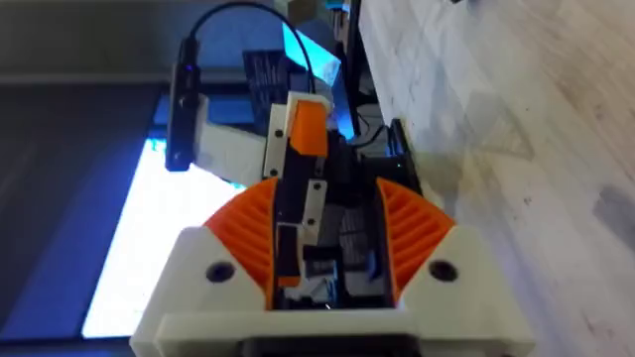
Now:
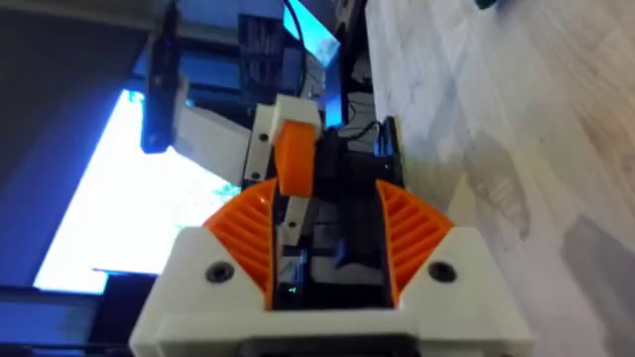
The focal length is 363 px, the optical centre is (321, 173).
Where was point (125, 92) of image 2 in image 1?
[148, 142]
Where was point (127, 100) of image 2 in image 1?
[151, 149]
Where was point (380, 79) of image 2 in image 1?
[382, 85]
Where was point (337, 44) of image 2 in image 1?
[338, 62]
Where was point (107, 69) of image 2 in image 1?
[129, 123]
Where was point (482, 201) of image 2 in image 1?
[486, 177]
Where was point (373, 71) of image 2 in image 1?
[374, 79]
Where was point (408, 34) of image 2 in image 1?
[399, 39]
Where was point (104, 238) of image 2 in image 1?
[146, 283]
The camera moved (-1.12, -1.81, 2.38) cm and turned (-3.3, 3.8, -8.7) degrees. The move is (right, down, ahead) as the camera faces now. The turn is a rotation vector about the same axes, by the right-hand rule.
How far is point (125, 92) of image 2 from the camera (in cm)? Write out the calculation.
In image 1: (148, 142)
Lens distortion: small
With the camera's turn undone = (148, 142) rotated by (3.3, -3.8, 8.7) degrees = (125, 91)
Disparity in y = 91 - 92 = -1 px, too small to triangulate
Depth by eye ≈ 273.8 cm
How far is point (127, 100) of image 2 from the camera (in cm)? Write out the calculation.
In image 1: (151, 149)
Lens distortion: small
With the camera's turn undone = (151, 149) rotated by (3.3, -3.8, 8.7) degrees = (127, 98)
Disparity in y = 98 - 100 = -2 px, too small to triangulate
Depth by eye ≈ 271.4 cm
